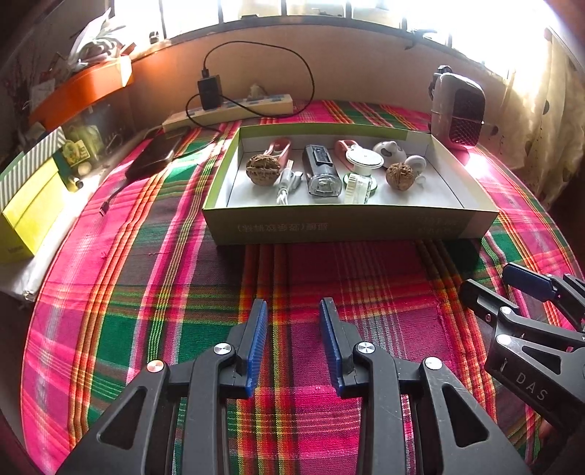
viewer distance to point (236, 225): 14.3 cm
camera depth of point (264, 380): 10.3 cm
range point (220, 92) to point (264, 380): 45.7 cm
